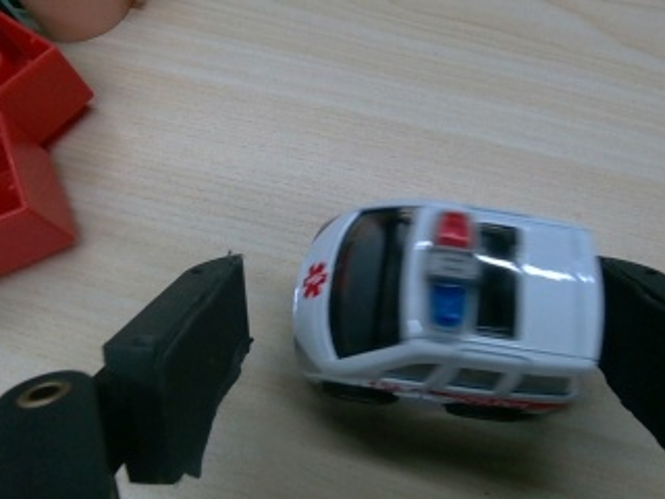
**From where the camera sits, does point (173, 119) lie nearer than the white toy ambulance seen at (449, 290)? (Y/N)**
N

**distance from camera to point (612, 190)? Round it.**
12cm

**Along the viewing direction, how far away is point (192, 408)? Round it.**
7cm

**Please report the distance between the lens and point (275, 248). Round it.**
13cm

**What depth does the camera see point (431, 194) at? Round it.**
13cm

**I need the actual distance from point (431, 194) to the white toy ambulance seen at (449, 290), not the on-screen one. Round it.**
6cm

